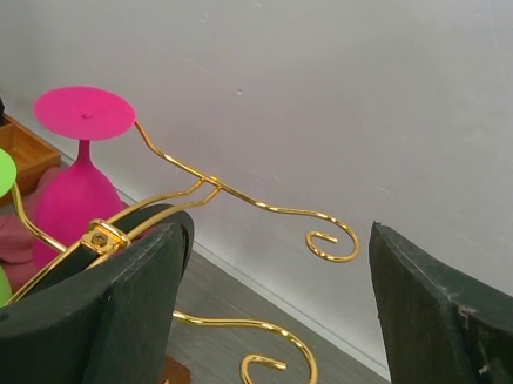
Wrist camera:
What distance is the pink goblet from the robot's fingertips? Answer: 277 mm.
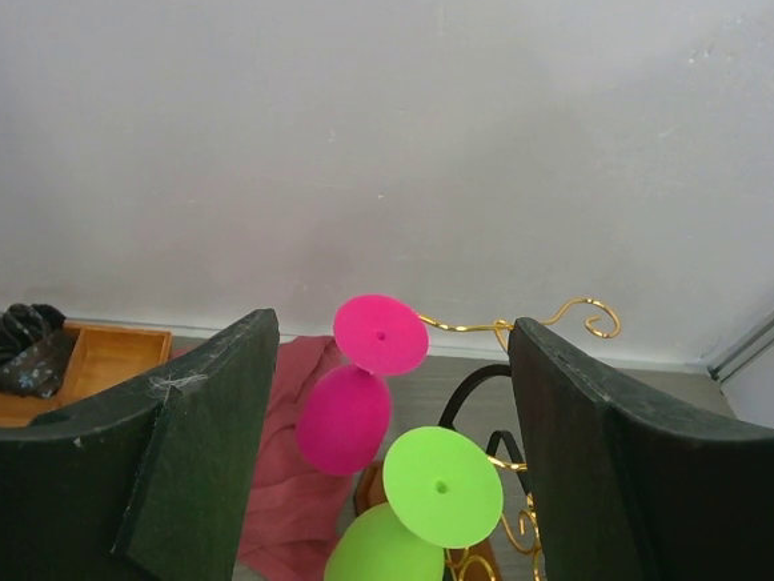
What distance is the red cloth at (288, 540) from the robot's fingertips? Answer: 436 mm.
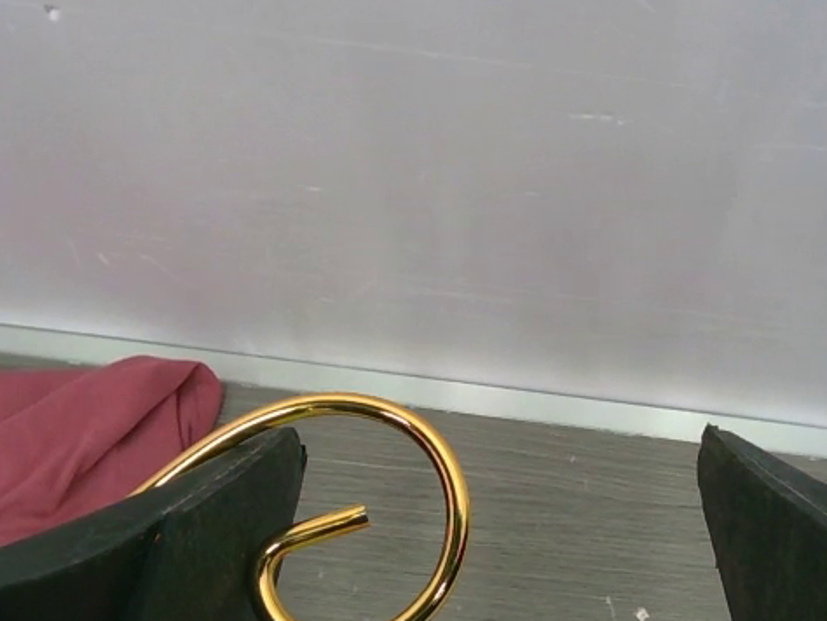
What distance is the red cloth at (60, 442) from the robot's fingertips? Answer: 329 mm.
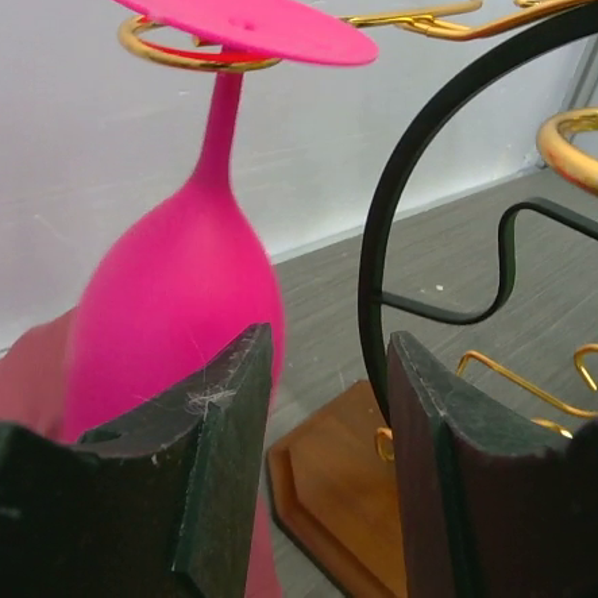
What distance is the red cloth at (16, 388) from the robot's fingertips? Answer: 231 mm.
